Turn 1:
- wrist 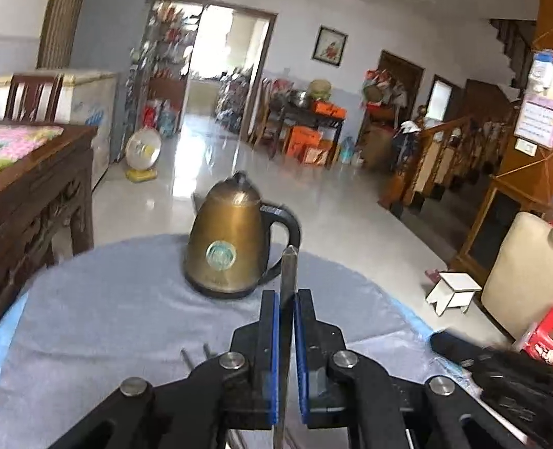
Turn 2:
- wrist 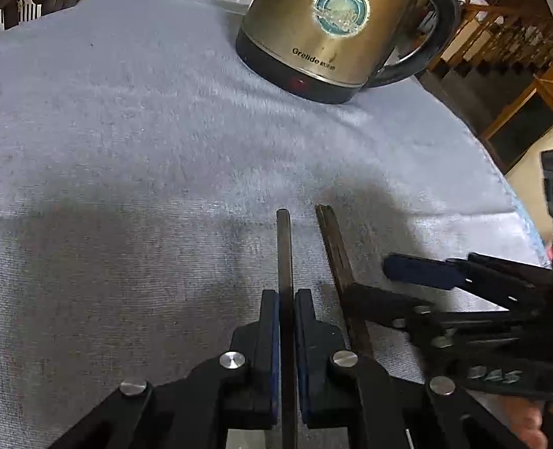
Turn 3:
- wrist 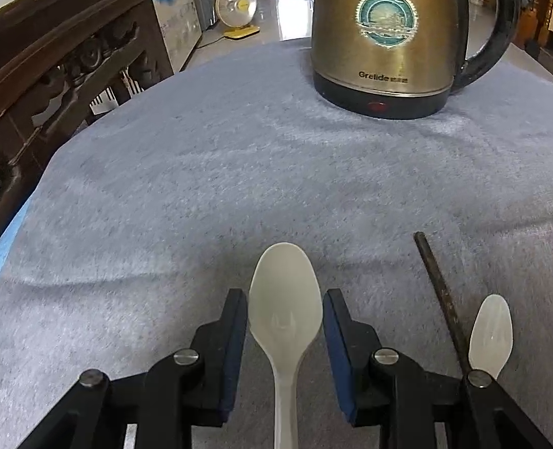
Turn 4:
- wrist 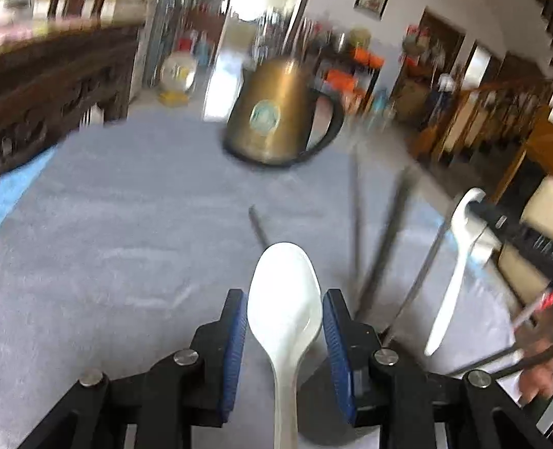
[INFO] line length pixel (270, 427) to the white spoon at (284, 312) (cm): 18.4
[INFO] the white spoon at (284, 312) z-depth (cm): 12.2
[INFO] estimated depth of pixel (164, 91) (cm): 253.9
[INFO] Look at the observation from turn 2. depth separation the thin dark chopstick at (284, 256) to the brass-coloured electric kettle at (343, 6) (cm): 7.9
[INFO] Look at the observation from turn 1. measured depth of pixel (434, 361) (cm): 54.6
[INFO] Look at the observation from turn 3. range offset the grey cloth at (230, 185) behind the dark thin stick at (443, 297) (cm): 7.5
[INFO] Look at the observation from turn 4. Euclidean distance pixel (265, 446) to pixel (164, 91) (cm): 288.8
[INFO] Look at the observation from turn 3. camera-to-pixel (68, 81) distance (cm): 35.8
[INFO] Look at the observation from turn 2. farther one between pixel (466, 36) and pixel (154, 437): pixel (466, 36)
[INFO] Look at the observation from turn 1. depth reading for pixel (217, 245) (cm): 55.8
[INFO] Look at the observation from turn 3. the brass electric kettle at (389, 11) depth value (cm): 20.0
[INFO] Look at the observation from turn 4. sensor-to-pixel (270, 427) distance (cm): 23.6
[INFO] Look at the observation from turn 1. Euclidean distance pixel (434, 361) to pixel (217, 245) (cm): 49.6
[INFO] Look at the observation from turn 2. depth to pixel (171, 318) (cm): 14.6
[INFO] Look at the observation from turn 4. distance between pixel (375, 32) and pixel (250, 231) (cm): 492.9
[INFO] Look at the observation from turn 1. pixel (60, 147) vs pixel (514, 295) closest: pixel (60, 147)
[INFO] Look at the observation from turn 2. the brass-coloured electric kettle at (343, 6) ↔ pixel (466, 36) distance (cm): 321.1
